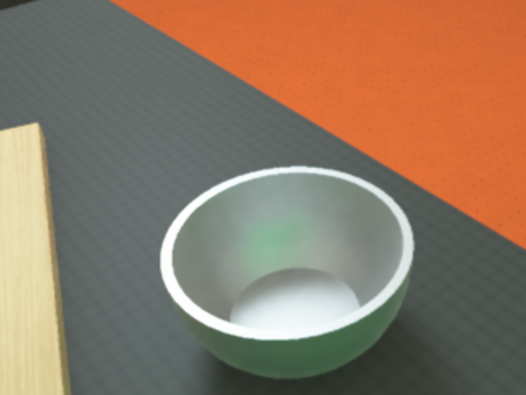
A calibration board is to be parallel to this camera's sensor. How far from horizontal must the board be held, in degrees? 52
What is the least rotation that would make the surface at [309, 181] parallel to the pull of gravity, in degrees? 3
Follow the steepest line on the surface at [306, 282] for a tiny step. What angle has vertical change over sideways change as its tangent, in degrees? 0
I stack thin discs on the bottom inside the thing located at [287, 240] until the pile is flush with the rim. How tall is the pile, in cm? 4
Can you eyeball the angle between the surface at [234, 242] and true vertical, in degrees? 25
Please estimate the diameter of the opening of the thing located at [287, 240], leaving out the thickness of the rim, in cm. 9
